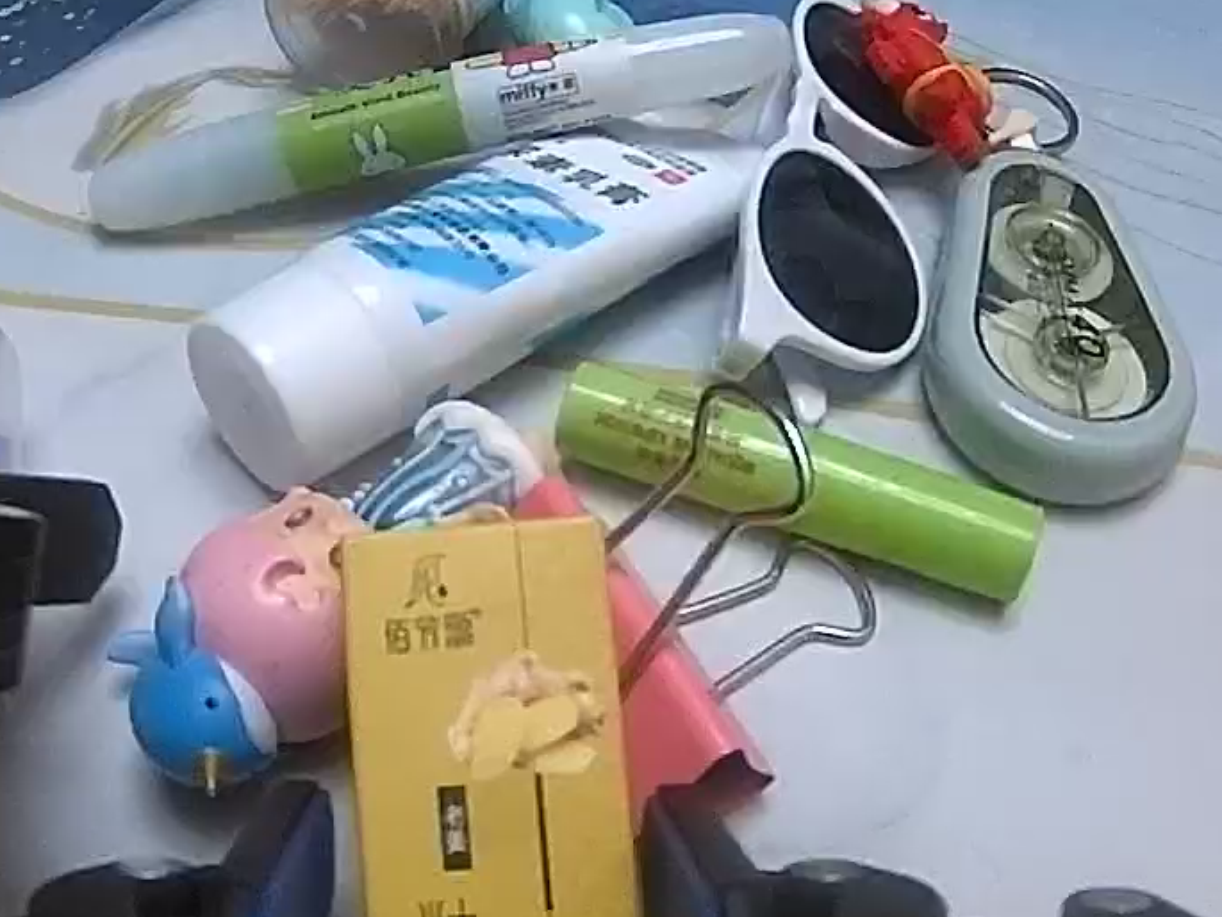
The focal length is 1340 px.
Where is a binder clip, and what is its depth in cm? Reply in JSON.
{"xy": [693, 746], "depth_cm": 17.4}
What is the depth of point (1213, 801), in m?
0.19
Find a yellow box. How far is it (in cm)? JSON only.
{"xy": [484, 657], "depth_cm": 14.2}
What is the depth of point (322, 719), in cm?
18.3
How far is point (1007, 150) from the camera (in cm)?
25.9
